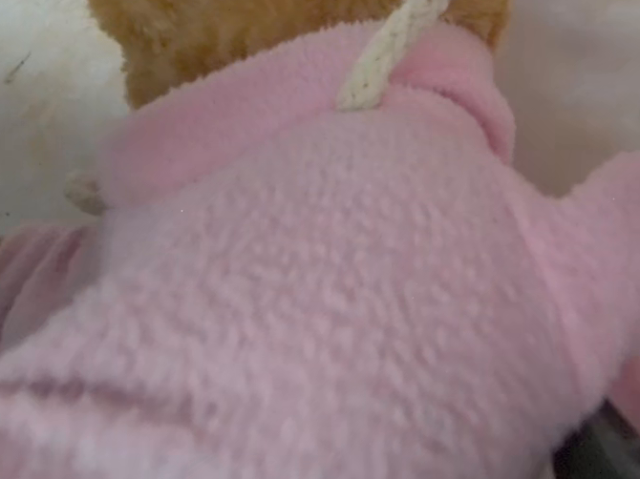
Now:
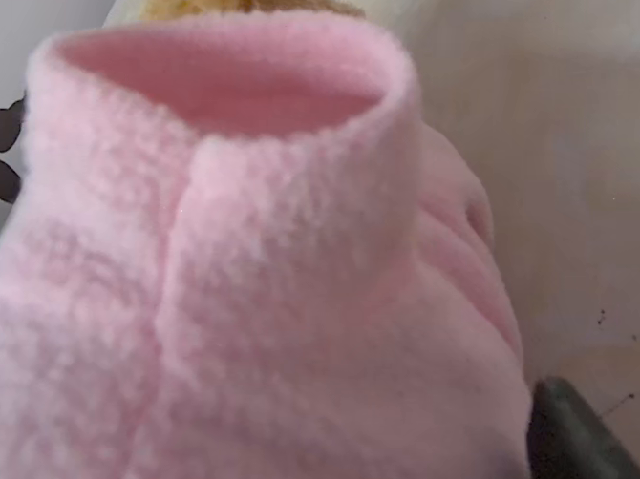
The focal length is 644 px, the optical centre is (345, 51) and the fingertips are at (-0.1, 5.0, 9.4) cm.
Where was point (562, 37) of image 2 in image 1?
[510, 65]
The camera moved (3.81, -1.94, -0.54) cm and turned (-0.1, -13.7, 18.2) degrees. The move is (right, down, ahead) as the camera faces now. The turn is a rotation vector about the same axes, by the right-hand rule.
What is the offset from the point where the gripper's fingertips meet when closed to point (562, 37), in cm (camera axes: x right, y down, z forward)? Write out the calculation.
Match in image 1: (510, 65)
Lens distortion: small
With the camera's turn undone = (510, 65) rotated by (0.1, 13.7, -18.2) degrees = (681, -18)
Shift in x = 681 − 562 = 119 px
Pixels from centre = 681 − 345 = 336 px
Depth = (focal length × move right − pixels from centre × move ahead) ÷ shift = (644 × 3.81 − 336 × (-0.54)) ÷ 119 = (2453.64 − (-181.44)) ÷ 119 = 2635.08 ÷ 119 = 22.1 cm
Right of the camera = (x − centre x) × depth ÷ focal length = (562 − 345) × 22.1 ÷ 644 = 7.4 cm
Down from the camera = (y − centre y) × depth ÷ focal length = (37 − 51) × 22.1 ÷ 644 = -0.5 cm
From the fingertips = (right, down, depth) − fingertips = (7.4, -0.5, 22.1) − (-0.1, 5.0, 9.4) = (7.5, -5.5, 12.7) cm
Between the fingers? no
